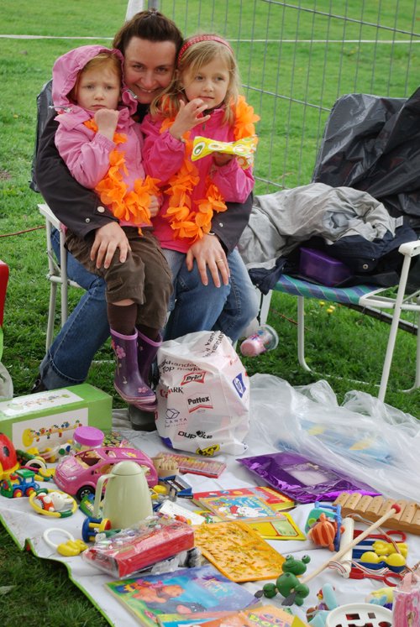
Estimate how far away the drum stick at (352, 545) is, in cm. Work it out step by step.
Edge pixels: (304, 583), (399, 506)
Real size ≈ 33.5 cm
Size in the image = sqrt((399 - 304)^2 + (583 - 506)^2) = 122 px
Focal length ≈ 900 px
Depth = focal length * real size / size in the image = 900 * 33.5 / 122 = 247.1 cm
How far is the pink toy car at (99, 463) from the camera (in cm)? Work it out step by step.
Edge pixels: (53, 479), (153, 462)
Real size ≈ 30.6 cm
Size in the image = sqrt((153 - 53)^2 + (479 - 462)^2) = 101 px
Depth = focal length * real size / size in the image = 900 * 30.6 / 101 = 272.7 cm
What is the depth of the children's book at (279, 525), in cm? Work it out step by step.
Edge pixels: (246, 522), (305, 538)
Real size ≈ 17.5 cm
Size in the image = sqrt((305 - 246)^2 + (538 - 522)^2) = 61 px
Depth = focal length * real size / size in the image = 900 * 17.5 / 61 = 258.2 cm
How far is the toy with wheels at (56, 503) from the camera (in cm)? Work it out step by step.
Edge pixels: (28, 500), (77, 506)
Real size ≈ 14.2 cm
Size in the image = sqrt((77 - 28)^2 + (506 - 500)^2) = 49 px
Depth = focal length * real size / size in the image = 900 * 14.2 / 49 = 260.8 cm
